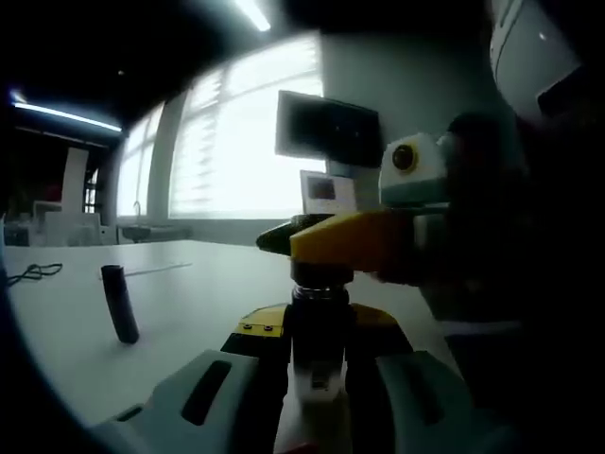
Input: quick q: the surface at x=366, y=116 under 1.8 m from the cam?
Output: Yes
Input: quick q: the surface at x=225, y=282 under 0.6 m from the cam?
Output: Yes
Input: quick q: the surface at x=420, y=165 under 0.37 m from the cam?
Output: Yes
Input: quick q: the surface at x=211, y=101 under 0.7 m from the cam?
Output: No
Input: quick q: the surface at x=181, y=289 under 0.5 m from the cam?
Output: Yes
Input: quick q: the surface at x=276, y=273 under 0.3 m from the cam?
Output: No
